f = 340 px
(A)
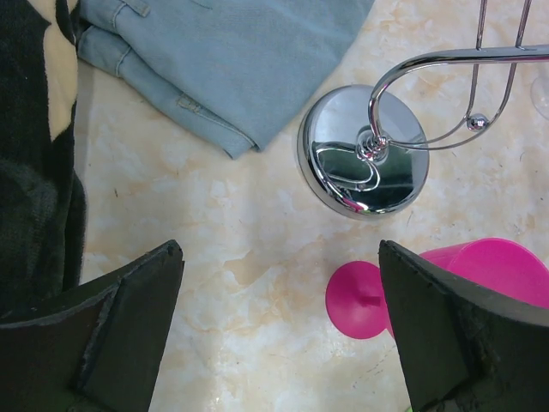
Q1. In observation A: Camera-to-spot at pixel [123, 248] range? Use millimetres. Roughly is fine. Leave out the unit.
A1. 289

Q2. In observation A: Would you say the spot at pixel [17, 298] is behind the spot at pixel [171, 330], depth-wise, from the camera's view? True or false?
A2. False.

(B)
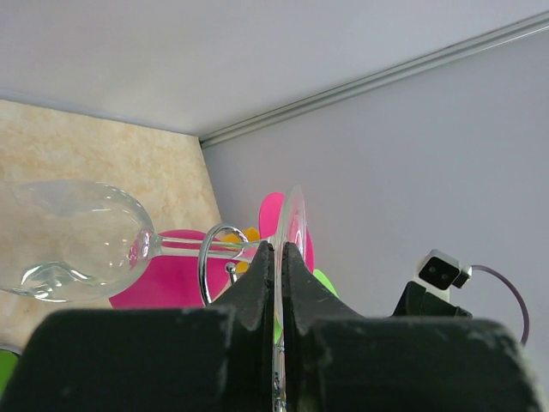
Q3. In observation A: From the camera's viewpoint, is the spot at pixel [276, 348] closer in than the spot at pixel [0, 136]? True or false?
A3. False.

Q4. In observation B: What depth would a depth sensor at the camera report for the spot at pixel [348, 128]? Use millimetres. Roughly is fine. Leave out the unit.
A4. 860

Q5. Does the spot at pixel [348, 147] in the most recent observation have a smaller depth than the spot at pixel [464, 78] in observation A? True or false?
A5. False.

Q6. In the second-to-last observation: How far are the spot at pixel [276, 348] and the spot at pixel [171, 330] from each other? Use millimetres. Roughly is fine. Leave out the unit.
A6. 94

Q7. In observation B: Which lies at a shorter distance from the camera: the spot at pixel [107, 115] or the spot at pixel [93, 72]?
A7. spot at pixel [93, 72]

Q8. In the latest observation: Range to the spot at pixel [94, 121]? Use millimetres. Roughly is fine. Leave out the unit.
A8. 559

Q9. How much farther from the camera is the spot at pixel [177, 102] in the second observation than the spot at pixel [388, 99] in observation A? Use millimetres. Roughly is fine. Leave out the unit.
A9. 285

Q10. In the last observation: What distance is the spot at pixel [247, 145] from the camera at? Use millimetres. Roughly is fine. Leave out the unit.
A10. 935

